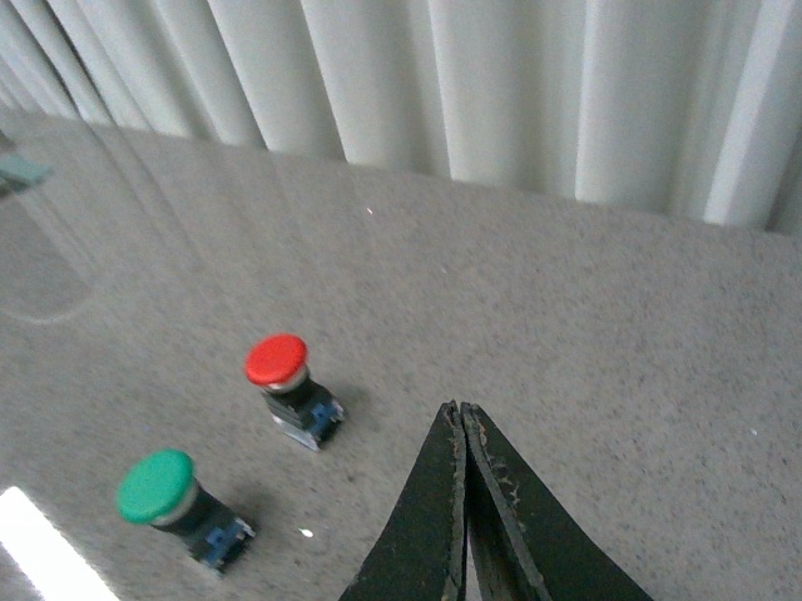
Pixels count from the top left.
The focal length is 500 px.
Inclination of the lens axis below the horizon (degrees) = 41
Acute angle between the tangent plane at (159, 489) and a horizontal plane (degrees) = 3
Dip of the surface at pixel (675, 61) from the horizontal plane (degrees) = 89
